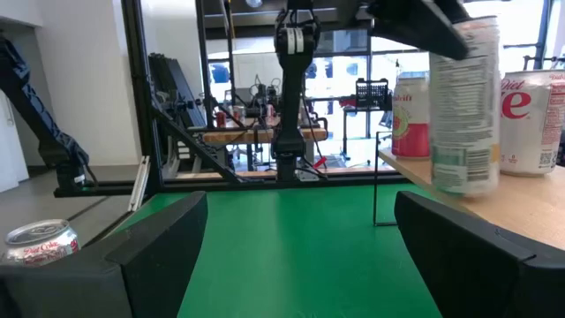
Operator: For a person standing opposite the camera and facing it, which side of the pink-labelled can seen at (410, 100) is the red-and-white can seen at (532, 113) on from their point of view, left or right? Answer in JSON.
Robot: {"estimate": "left"}
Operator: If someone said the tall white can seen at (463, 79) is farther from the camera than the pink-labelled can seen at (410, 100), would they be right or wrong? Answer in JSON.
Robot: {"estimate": "wrong"}
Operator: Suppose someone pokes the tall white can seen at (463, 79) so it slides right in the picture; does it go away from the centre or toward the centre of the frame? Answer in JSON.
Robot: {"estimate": "away from the centre"}
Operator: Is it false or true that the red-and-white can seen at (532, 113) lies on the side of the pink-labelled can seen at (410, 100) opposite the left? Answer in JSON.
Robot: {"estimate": "true"}
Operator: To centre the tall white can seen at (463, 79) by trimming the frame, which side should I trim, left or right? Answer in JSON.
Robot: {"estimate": "left"}
